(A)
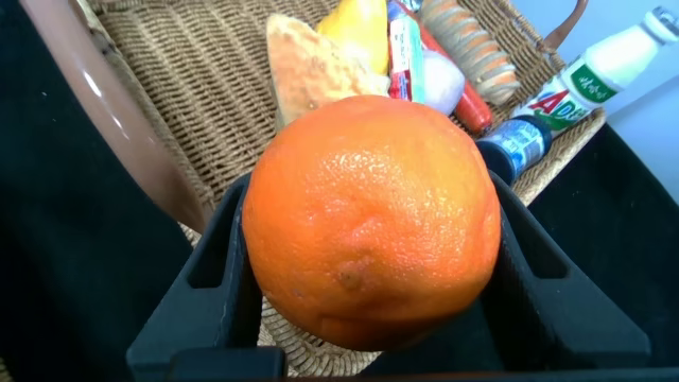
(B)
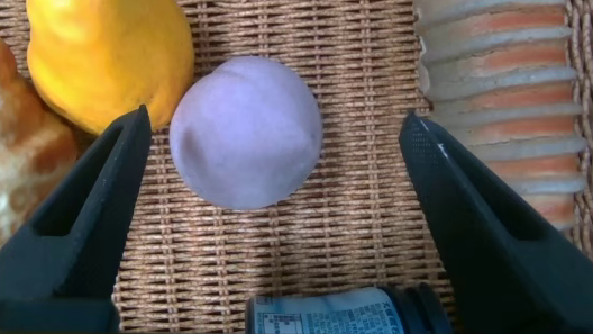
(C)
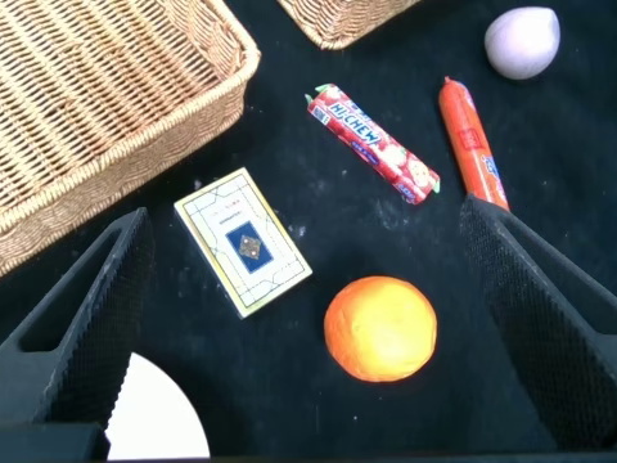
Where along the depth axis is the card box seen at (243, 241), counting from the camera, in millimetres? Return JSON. {"answer_mm": 299}
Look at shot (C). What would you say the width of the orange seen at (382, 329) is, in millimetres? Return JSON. {"answer_mm": 72}
